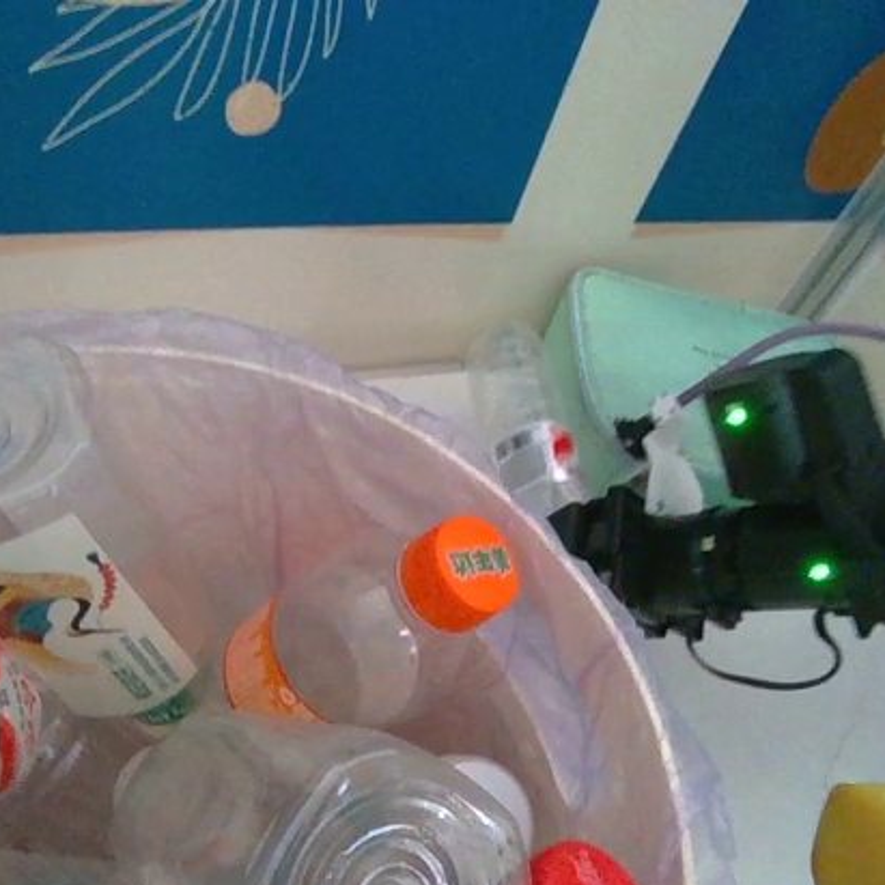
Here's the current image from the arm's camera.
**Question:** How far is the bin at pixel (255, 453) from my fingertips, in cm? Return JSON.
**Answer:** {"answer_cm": 20.8}

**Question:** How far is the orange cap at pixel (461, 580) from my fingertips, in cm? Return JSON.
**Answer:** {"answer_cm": 13.9}

